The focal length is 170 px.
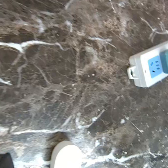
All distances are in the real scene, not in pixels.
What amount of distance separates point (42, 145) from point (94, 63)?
0.140 metres

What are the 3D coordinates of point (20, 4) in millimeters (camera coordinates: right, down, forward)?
(-84, -100, 221)

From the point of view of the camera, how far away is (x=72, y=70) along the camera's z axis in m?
0.263

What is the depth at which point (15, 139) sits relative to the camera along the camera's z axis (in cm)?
23.2

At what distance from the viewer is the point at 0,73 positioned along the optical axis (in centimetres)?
21.7

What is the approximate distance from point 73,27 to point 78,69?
0.206 feet

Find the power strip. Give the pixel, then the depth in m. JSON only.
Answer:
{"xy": [153, 64], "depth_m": 0.306}

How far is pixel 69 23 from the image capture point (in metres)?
0.255

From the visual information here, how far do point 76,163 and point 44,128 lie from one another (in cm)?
6.4

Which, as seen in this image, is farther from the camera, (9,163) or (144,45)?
(144,45)

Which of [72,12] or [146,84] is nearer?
[72,12]

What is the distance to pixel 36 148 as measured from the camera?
0.246 metres

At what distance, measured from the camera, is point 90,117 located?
284 millimetres

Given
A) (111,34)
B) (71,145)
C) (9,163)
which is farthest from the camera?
(111,34)

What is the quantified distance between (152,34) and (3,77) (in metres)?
0.295

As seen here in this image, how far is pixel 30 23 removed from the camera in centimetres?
22.8

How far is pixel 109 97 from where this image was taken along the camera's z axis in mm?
300

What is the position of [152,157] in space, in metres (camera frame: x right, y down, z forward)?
(0.149, 0.146, 0.366)
